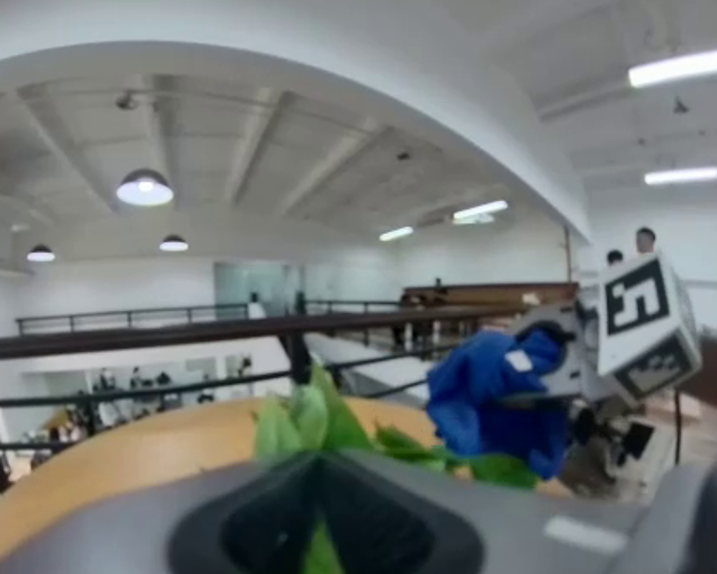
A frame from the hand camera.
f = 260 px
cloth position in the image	x=499, y=390
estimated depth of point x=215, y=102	2.74 m.
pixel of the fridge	No fridge visible.
